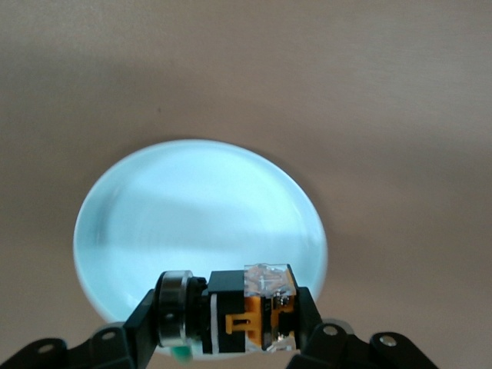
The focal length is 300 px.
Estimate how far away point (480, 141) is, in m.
0.212
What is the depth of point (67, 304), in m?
0.254
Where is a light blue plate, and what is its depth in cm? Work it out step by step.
Pixel: (201, 207)
Edge pixels: (73, 239), (315, 211)
Span in the image = √((315 - 73)² + (239 - 211)²) = 244 px
Real span ≈ 17.7 cm
Distance from the camera = focal length × real span / span in the image = 300 × 17.7 / 244 = 21.8 cm
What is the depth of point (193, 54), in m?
0.186
